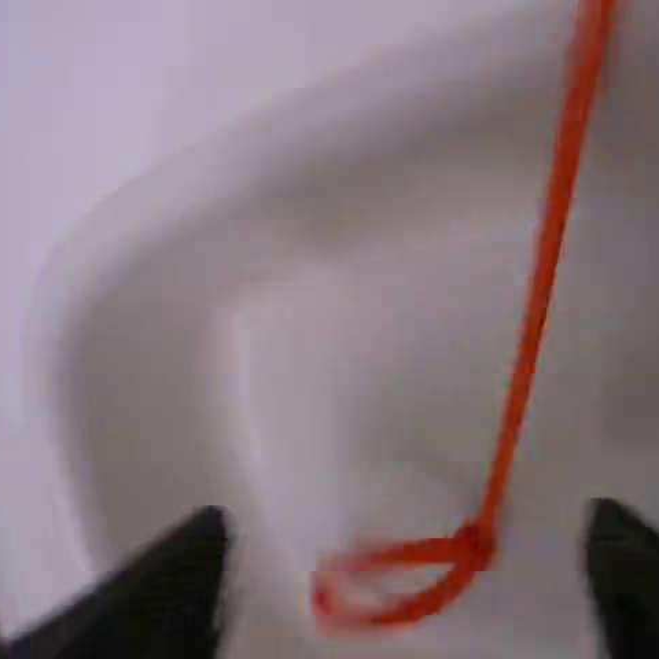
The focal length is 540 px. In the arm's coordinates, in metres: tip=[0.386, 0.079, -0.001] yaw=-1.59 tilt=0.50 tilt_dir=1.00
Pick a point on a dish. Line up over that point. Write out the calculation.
Dish: pixel (142, 302)
Spot straight below the gripper: (472, 458)
Offset right in the picture ~ -0.071 m
Offset up in the picture ~ 0.037 m
Picture right, in the arm's axes = (cos(yaw), sin(yaw)) = (cos(-1.59), sin(-1.59)) = (-0.019, -1.000)
Picture up, in the arm's axes = (-sin(yaw), cos(yaw)) = (1.000, -0.019)
Move = offset right * picture right + offset up * picture up = -0.071 * (-0.019, -1.000) + 0.037 * (1.000, -0.019) = (0.038, 0.070) m
Goal = tip + move = (0.386, 0.079) + (0.038, 0.070) = (0.424, 0.149) m
Length of the move = sqrt(0.038**2 + 0.070**2) = 0.080 m
Lined up to begin with (within 0.02 m)? 0.080 >= 0.02, so no
